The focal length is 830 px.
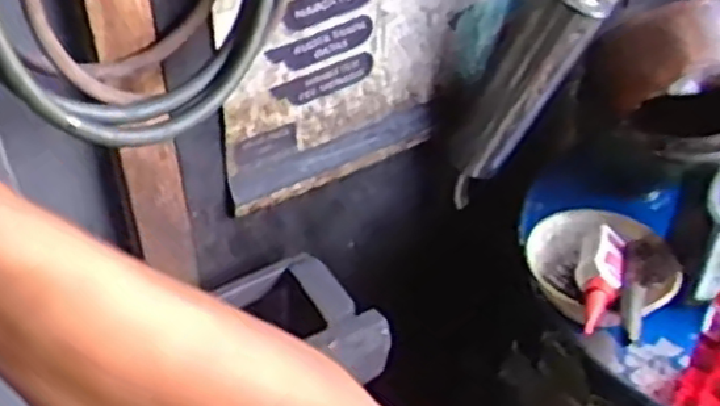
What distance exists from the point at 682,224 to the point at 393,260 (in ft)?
1.185

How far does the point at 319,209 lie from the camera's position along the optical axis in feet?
3.294

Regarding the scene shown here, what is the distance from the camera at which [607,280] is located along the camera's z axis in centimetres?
88.1

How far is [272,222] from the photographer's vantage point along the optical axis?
3.143ft

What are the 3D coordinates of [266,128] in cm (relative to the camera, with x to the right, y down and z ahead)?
(-10.0, -8.0, 88.0)

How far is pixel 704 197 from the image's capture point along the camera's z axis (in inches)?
34.31

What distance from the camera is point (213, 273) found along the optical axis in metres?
0.938

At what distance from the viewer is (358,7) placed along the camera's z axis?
33.71 inches

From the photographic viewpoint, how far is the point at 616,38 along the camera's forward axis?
2.971 ft

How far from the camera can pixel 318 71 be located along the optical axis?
87.7cm

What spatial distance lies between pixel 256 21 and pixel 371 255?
0.459 metres

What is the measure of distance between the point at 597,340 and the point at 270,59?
1.468ft

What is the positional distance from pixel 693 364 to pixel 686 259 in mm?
110

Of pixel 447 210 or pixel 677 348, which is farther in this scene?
pixel 447 210

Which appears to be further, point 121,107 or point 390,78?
point 390,78

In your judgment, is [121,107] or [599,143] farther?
[599,143]

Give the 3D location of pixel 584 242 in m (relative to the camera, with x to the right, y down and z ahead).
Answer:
(0.248, 0.044, 0.962)

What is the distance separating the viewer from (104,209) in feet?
2.735

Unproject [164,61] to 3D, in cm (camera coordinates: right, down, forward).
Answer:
(-18.5, -13.5, 77.3)

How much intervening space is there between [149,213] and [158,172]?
48mm

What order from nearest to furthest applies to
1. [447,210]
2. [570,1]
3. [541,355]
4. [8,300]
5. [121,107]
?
[8,300] < [121,107] < [570,1] < [541,355] < [447,210]

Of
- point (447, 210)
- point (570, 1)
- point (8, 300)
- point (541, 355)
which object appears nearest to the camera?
point (8, 300)

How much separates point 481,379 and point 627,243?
325 mm
